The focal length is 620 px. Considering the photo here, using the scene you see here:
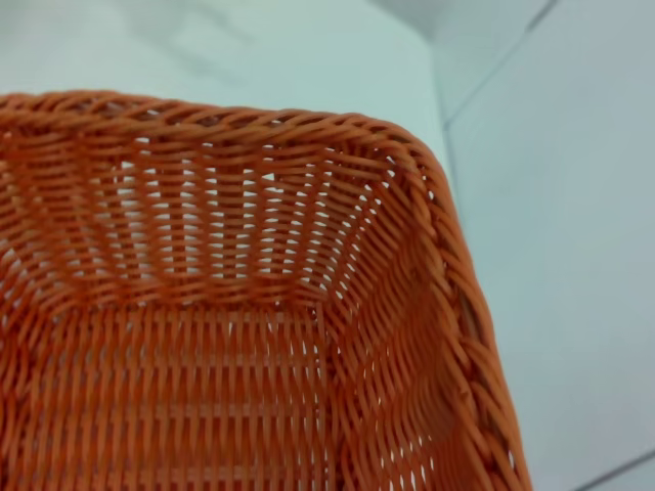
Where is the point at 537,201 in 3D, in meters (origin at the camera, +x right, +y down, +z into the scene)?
(0.148, -0.034, 0.455)

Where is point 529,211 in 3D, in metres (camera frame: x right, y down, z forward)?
(0.144, -0.026, 0.459)

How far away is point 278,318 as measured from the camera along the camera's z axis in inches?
14.43

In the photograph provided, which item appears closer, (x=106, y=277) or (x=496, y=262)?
(x=106, y=277)

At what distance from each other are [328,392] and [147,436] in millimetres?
96

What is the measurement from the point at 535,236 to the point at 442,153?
0.190 meters

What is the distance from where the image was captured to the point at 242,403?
330mm

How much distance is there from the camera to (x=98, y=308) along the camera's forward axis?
344mm

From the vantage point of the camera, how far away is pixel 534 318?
0.412 meters

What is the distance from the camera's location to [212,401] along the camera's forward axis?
0.327m

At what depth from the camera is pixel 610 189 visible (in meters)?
0.395

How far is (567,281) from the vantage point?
39.7 cm

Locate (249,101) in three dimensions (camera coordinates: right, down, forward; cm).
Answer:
(-6.8, -11.6, 49.5)

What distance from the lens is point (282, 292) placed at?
367 millimetres

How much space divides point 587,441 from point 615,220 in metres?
0.133

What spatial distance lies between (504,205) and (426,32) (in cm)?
34.5

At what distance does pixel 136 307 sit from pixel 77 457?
87mm

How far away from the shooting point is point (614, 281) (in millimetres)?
365

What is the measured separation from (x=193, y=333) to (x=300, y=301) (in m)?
0.065
